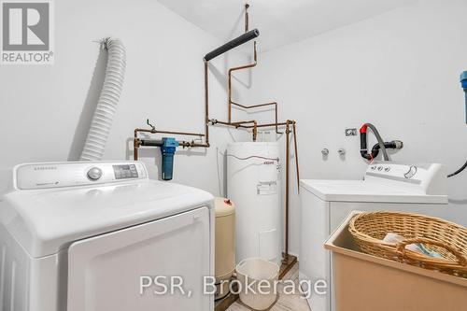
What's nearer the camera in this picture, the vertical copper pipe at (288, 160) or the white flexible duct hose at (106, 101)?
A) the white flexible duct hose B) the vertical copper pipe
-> A
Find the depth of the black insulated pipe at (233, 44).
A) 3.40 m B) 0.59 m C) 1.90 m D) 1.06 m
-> C
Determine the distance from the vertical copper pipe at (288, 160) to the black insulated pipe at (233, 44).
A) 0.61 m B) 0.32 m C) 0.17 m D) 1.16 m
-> D
